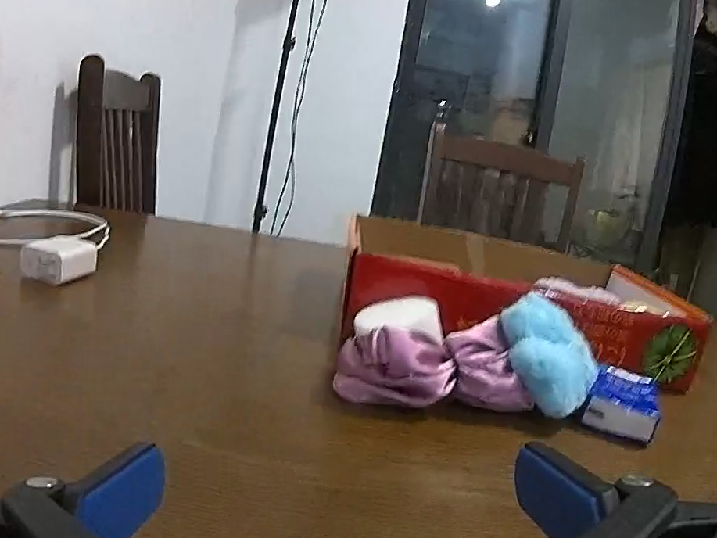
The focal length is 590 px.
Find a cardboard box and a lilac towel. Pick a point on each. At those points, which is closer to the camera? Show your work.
Cardboard box: at (493, 261), depth ≈ 65.3 cm
Lilac towel: at (389, 364), depth ≈ 33.6 cm
Depths: 33.6 < 65.3
Closer to the camera: lilac towel
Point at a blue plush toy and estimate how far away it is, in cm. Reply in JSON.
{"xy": [550, 356], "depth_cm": 34.7}
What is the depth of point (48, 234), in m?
0.61
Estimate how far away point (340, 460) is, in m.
0.29
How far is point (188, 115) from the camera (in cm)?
162.1
